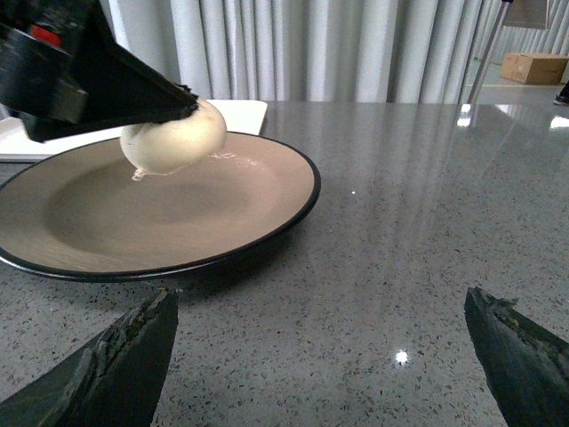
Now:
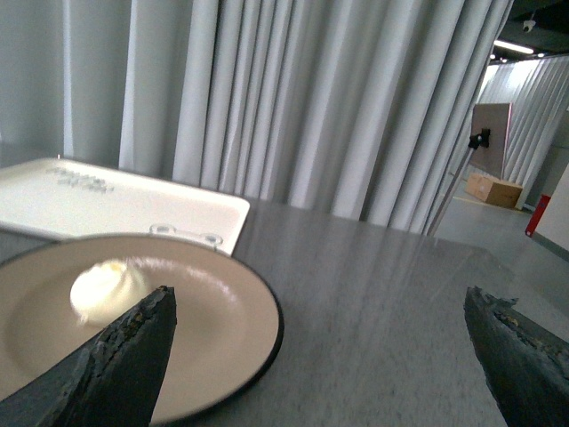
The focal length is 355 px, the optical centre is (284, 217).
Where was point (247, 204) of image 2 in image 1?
[264, 104]
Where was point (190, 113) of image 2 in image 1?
[184, 17]
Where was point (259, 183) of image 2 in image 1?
[273, 84]
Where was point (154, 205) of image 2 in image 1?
hidden
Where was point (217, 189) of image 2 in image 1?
[231, 97]
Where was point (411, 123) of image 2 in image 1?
out of view
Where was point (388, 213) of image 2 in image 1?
[417, 91]
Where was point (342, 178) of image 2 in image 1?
[361, 58]
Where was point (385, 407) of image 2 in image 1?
[443, 246]
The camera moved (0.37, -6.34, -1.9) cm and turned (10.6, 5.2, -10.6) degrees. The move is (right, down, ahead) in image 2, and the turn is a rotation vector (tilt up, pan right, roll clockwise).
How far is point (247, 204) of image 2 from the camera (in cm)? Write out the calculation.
Same point in image 1: (264, 104)
Lens distortion: small
With the camera's turn undone = (264, 104) rotated by (-10.6, -5.2, 10.6) degrees = (248, 168)
Parallax in y = 168 − 204 = -36 px
Pixels from centre = 168 − 217 = -49 px
Depth = (focal length × move down − pixels from centre × move ahead) / parallax = (355 × (-6.34) − (-49) × (-1.9)) / (-36) = (-2250.7 − 93.1) / (-36) = -2343.8 / (-36) = 65.1 cm
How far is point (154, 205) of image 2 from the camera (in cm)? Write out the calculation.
Same point in image 1: hidden, so can't triangulate
Depth ≈ 56.8 cm
